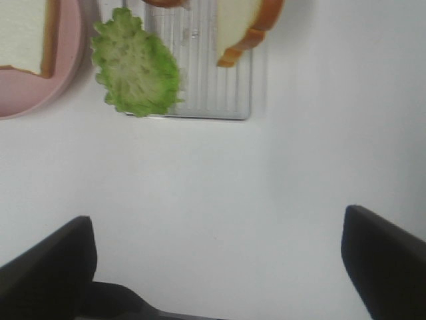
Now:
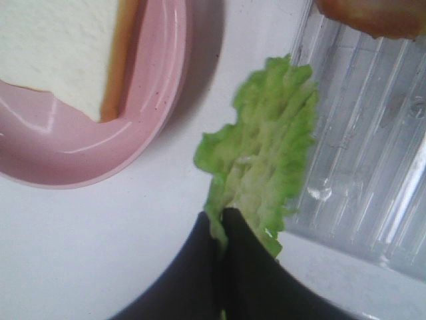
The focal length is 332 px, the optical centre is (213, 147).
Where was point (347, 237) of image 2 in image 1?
[186, 107]
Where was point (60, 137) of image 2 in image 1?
[16, 99]
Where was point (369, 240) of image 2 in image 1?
[197, 105]
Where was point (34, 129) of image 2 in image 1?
out of view
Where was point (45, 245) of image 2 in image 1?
[10, 182]
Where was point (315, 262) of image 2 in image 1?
[176, 127]
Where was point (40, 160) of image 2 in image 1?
[5, 113]
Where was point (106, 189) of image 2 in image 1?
[49, 126]
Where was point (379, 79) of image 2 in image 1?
[176, 26]
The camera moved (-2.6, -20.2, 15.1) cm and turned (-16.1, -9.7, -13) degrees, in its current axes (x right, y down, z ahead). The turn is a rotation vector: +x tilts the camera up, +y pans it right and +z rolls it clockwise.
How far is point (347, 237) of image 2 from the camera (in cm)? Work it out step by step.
Match in image 1: (186, 107)
Lens distortion: small
Without the rotation = (186, 107) rotated by (16.1, 9.7, 13) degrees = (264, 8)
Parallax in y = 8 - 237 = -229 px
Pixels from centre = 8 - 147 = -139 px
Depth = (focal length * move down - pixels from centre * move ahead) / parallax = (332 * (-20.2) - (-139) * 15.1) / (-229) = (-6706.4 - (-2098.9)) / (-229) = -4607.5 / (-229) = 20.1 cm
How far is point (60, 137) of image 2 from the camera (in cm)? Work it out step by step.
Match in image 1: (16, 99)
Lens distortion: small
Without the rotation = (16, 99) rotated by (16.1, 9.7, 13) degrees = (97, -34)
Parallax in y = -34 - 137 = -171 px
Pixels from centre = -34 - 147 = -181 px
Depth = (focal length * move down - pixels from centre * move ahead) / parallax = (332 * (-20.2) - (-181) * 15.1) / (-171) = (-6706.4 - (-2733.1)) / (-171) = -3973.3 / (-171) = 23.2 cm
